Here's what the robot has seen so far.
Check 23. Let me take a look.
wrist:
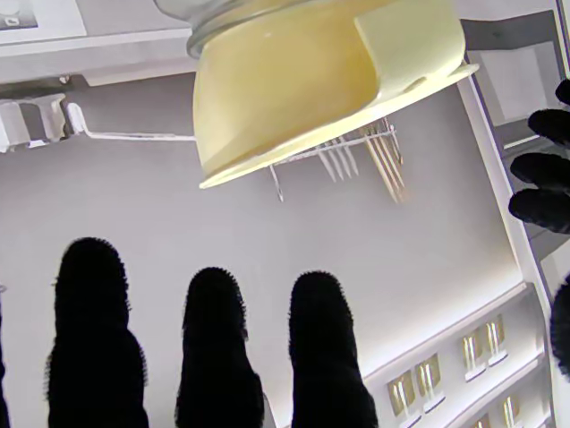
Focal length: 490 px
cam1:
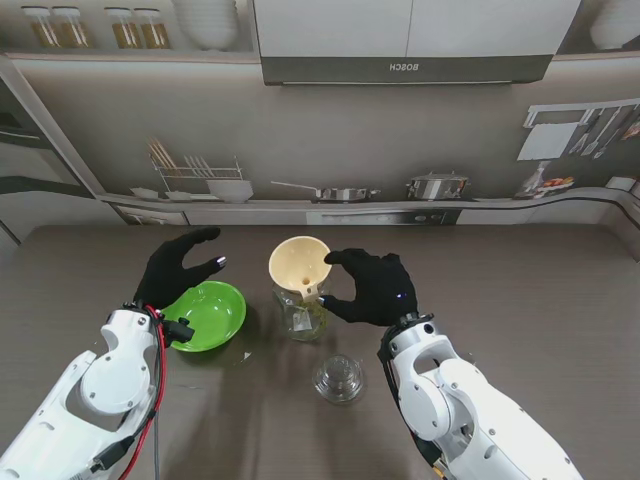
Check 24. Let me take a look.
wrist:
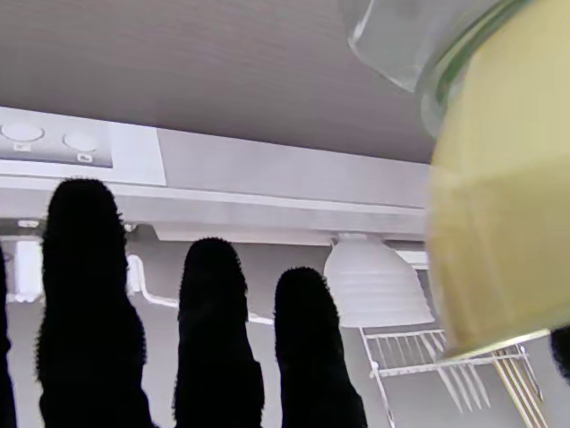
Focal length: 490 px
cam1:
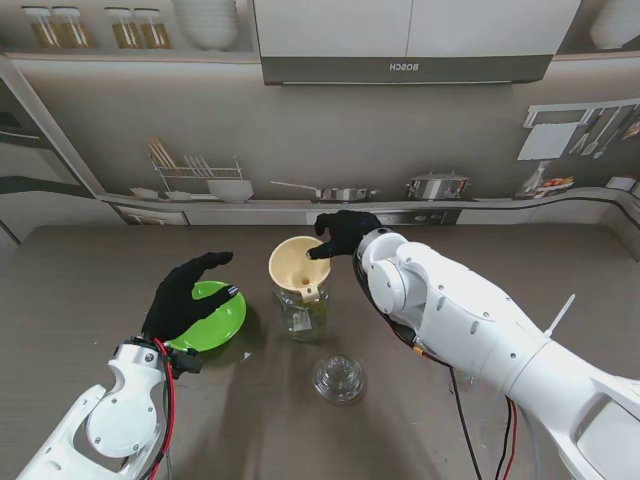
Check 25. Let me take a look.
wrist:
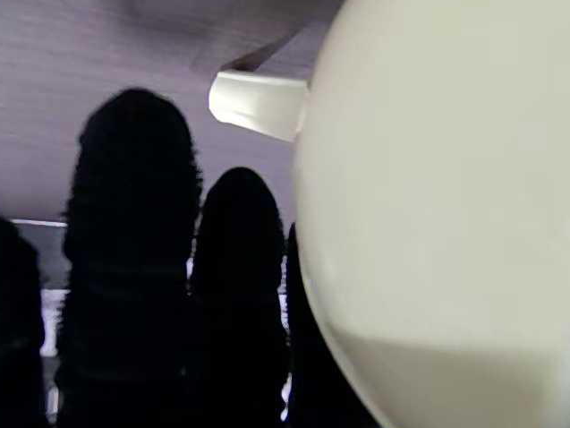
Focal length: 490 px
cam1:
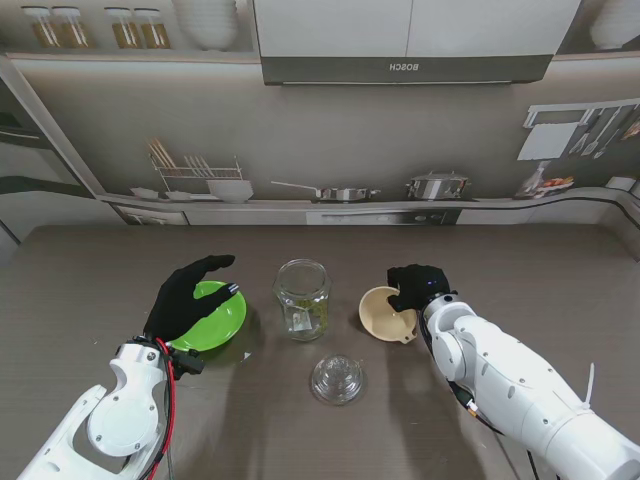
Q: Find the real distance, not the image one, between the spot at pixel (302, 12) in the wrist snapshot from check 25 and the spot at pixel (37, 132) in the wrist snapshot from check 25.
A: They're about 11.4 cm apart.
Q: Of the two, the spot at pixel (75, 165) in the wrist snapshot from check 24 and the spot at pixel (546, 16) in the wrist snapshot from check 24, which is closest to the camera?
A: Closer: the spot at pixel (546, 16) in the wrist snapshot from check 24
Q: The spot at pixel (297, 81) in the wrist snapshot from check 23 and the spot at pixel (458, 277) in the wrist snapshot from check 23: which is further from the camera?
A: The spot at pixel (458, 277) in the wrist snapshot from check 23 is deeper.
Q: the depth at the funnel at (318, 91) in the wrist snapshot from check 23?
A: 15.7 cm, roughly.
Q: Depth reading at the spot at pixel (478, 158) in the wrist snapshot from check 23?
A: The depth is 77.7 cm.
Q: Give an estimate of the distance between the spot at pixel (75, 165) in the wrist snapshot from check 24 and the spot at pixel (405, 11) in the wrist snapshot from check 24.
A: Close to 28.1 cm.
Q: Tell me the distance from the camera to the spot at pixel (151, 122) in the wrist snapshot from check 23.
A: 45.7 cm or so.
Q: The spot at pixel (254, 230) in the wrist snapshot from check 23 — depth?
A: Somewhere near 50.5 cm.
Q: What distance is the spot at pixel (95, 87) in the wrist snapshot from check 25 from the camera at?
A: It's about 14.5 cm away.
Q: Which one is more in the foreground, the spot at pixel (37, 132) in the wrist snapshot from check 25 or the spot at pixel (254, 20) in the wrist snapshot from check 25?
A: It's the spot at pixel (254, 20) in the wrist snapshot from check 25.
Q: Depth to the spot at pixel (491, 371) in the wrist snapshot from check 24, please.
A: About 48.2 cm from the camera.
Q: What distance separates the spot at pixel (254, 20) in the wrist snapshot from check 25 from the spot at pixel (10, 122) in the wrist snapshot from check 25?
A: Estimated: 10.4 cm.
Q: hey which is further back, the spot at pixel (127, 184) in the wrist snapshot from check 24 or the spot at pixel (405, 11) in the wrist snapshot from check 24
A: I'd go with the spot at pixel (127, 184) in the wrist snapshot from check 24.
